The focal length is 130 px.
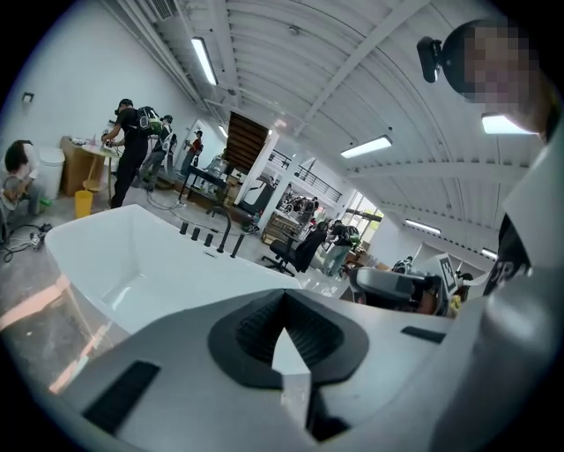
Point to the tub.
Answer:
(131, 256)

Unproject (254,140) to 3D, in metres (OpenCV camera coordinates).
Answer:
(-0.934, -2.567, 3.635)

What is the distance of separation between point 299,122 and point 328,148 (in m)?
0.96

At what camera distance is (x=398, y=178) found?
7.464 ft

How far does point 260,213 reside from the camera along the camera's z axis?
366.1 cm

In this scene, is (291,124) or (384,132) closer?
(384,132)

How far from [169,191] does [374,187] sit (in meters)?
5.34

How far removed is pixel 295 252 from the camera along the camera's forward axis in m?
1.97

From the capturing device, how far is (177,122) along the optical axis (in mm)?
2442

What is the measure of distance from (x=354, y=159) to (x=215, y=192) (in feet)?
11.35

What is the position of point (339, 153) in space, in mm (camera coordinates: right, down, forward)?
(1322, -1723, 2856)

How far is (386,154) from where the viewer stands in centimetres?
191.2

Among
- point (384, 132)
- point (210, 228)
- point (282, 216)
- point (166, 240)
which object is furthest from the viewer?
point (282, 216)

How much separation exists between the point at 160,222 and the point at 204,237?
1242 millimetres

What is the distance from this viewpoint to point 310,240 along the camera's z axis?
1835 mm

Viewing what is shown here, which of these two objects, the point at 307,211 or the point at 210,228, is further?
the point at 307,211

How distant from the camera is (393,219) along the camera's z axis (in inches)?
160.43

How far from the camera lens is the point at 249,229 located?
2.99 meters
